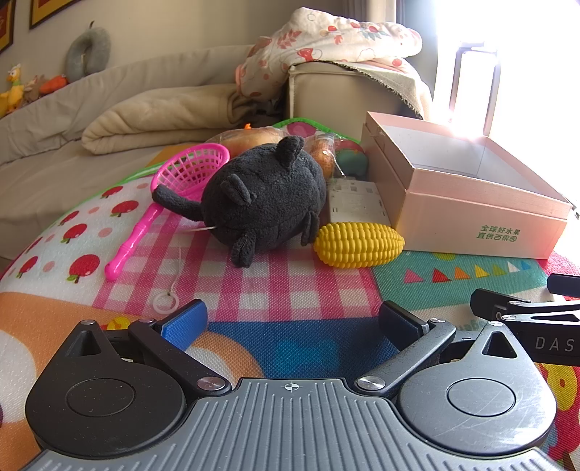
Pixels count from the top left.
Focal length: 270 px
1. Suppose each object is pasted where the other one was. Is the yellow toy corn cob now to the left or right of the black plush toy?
left
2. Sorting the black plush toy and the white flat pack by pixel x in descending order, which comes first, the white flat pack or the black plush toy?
the white flat pack
